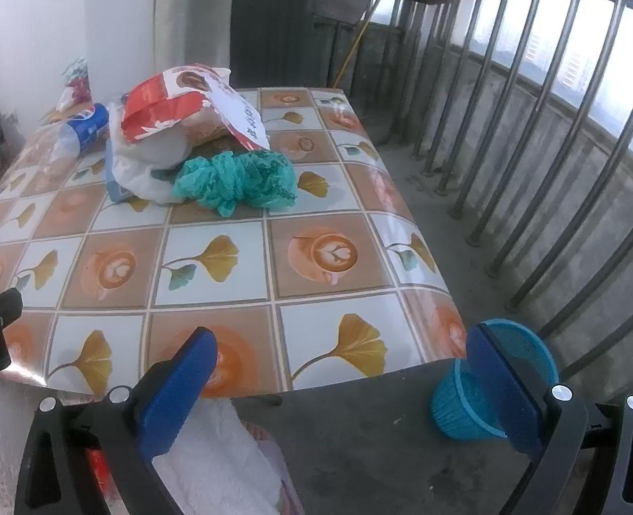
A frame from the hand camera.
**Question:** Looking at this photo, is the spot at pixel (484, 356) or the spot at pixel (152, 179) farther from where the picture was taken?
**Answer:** the spot at pixel (152, 179)

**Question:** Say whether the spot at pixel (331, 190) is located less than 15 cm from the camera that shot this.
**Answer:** no

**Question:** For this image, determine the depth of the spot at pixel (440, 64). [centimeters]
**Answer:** 108.8 cm

